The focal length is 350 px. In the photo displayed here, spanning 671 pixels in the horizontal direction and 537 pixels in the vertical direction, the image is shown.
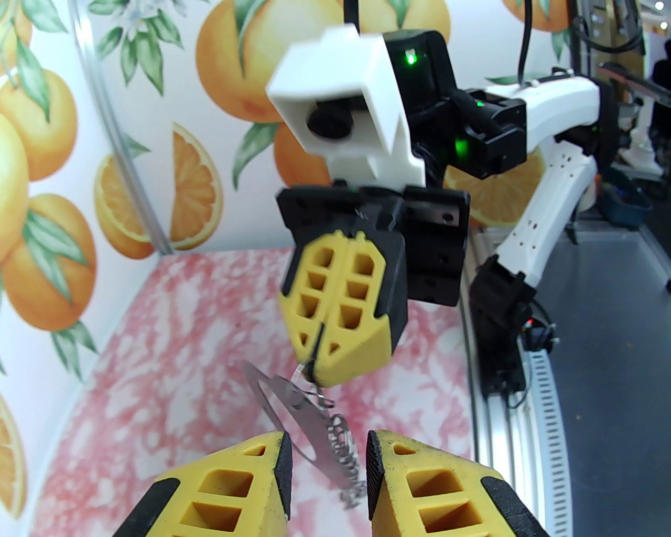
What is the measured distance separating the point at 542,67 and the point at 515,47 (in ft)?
0.221

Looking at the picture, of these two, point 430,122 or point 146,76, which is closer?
point 430,122

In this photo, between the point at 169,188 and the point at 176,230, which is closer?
the point at 169,188

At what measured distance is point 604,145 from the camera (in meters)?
0.303

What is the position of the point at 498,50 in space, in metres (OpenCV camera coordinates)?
(0.307, -0.394, 0.479)

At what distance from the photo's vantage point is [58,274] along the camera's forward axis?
0.545 m

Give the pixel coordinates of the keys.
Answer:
(346, 462)

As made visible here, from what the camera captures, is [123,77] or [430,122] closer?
[430,122]

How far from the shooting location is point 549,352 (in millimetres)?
461

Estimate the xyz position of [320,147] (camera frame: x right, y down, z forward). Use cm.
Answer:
(-0.3, -5.0, 13.8)

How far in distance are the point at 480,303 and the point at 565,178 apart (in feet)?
0.669

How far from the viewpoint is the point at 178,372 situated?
22.15 inches

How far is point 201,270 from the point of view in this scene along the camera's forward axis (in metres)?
0.782

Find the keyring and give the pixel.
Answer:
(272,399)

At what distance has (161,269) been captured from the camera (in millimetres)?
820

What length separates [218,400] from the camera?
509mm

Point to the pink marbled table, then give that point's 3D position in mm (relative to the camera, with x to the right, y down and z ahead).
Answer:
[158, 341], at (-333, 140, 627)

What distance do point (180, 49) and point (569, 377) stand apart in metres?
0.900

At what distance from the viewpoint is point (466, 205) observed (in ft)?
0.521

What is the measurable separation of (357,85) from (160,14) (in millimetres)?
692
